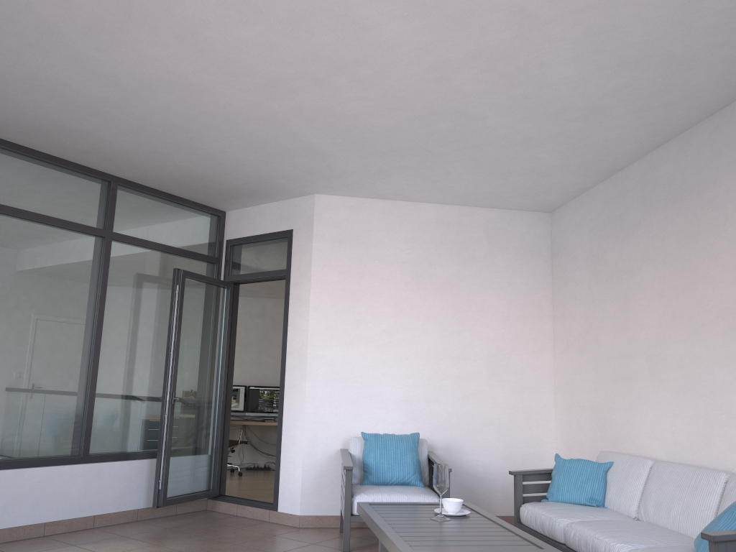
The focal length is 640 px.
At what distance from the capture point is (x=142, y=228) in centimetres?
572

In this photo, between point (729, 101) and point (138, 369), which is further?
point (138, 369)

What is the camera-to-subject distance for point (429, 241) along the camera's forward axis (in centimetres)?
594

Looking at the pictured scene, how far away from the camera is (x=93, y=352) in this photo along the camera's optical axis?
521cm

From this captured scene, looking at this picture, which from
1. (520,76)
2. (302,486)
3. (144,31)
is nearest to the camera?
(144,31)

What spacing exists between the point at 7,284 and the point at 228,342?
2.03 metres

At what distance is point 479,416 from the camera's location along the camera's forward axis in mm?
5727

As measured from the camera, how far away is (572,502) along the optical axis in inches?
173

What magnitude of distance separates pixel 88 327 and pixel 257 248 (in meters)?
1.70

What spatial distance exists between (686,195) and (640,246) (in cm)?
59

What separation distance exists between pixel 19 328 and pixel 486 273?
3938 millimetres

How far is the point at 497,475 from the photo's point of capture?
5.66 metres

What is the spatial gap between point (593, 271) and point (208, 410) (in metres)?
3.65

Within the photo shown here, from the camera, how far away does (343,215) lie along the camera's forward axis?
584cm

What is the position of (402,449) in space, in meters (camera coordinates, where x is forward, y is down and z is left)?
(5.10, 1.39, -0.27)

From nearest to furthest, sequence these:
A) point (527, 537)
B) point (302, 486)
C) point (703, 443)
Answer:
point (527, 537)
point (703, 443)
point (302, 486)

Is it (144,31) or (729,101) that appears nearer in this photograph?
(144,31)

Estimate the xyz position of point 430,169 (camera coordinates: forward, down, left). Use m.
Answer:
(5.10, -0.85, -0.50)

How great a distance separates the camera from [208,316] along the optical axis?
5981 millimetres

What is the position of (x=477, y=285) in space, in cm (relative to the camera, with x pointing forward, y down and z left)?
(594, 9, -102)

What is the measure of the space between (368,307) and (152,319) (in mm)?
1946

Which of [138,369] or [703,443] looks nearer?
[703,443]

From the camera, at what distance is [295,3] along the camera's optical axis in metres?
2.98
